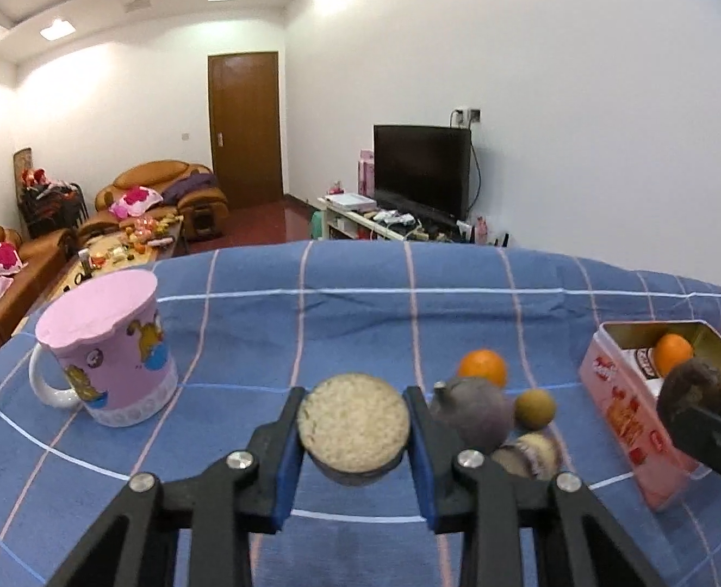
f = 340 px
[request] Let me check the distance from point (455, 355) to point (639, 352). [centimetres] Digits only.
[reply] 19.9
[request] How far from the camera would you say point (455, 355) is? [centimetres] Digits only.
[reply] 24.8
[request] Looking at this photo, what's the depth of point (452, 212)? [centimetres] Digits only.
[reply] 156.1
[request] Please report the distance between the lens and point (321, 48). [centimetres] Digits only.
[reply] 261.7
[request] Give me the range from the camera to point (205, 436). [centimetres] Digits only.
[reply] 18.1
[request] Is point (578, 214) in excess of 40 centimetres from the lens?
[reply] Yes
